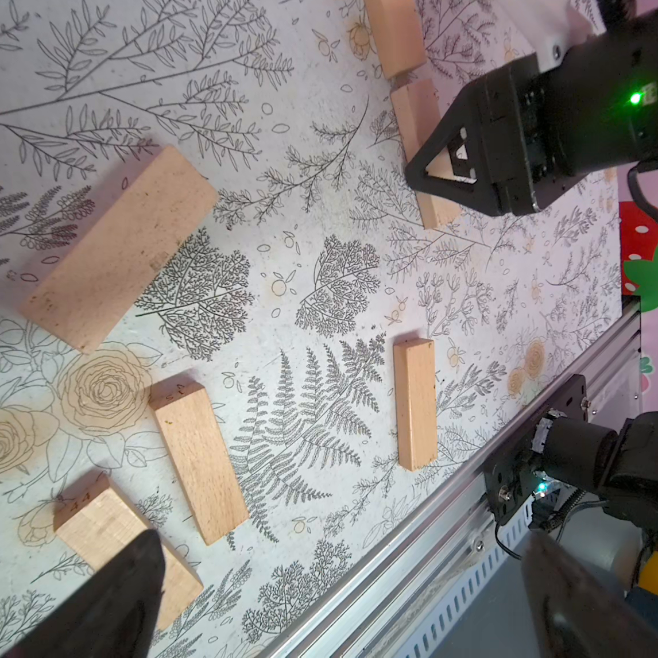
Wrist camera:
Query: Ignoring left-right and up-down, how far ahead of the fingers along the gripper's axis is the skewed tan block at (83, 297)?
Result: Something like 8.2 centimetres.
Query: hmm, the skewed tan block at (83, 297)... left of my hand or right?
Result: For the skewed tan block at (83, 297), it's left.
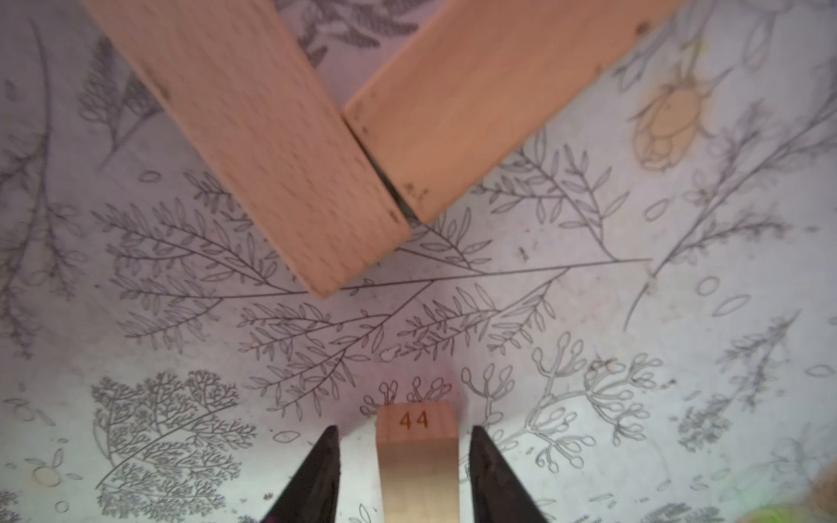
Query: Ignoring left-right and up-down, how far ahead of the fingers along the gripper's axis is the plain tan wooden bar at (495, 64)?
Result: Something like 1.0 centimetres.
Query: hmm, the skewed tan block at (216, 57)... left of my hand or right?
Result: For the skewed tan block at (216, 57), it's left.
